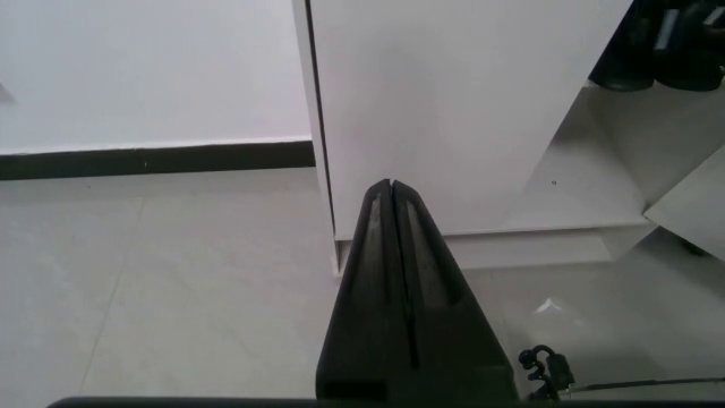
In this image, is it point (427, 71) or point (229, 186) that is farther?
point (229, 186)

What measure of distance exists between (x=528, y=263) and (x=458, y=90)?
0.478 metres

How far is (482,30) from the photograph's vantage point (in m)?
0.320

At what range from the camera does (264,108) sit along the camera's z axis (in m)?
0.717

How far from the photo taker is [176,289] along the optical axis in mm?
689

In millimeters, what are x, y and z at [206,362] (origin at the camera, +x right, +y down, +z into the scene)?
(-258, 260, 620)

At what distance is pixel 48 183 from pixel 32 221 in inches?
3.92

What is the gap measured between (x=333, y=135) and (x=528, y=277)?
1.708ft

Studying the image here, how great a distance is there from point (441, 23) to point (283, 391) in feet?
1.797

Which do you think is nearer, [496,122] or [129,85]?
[496,122]

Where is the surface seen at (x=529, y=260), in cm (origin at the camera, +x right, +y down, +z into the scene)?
(33.5, 10.1, 72.0)

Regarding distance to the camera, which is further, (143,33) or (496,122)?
(143,33)

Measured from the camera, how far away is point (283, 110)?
0.723 meters

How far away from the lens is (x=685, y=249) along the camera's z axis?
0.747 metres

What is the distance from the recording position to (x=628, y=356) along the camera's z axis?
24.90 inches

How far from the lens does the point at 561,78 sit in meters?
0.364

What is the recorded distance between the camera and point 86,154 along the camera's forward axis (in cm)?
77.2

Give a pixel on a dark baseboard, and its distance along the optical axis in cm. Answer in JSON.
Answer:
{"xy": [159, 159], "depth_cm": 78.7}
